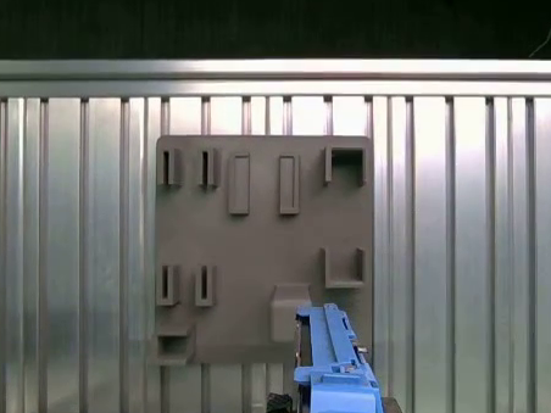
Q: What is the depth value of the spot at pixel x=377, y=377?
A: 46.1 cm
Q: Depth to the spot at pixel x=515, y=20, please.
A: 126.1 cm
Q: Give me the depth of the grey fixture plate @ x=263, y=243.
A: 45.8 cm
